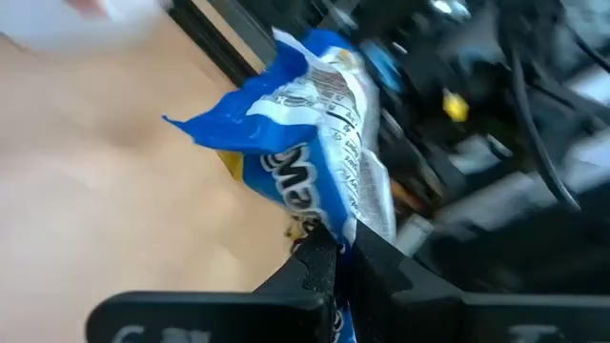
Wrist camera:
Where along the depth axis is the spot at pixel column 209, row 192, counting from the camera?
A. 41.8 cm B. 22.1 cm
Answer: A
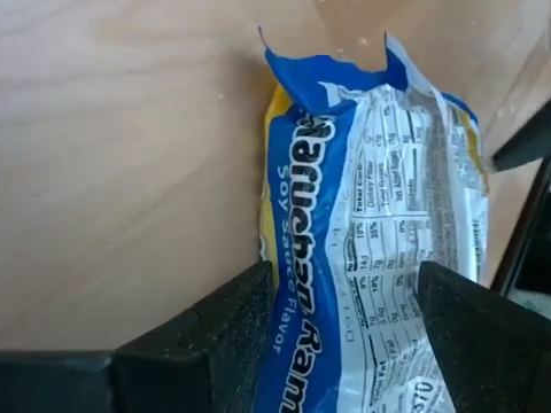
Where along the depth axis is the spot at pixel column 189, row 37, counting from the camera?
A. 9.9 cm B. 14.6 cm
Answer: A
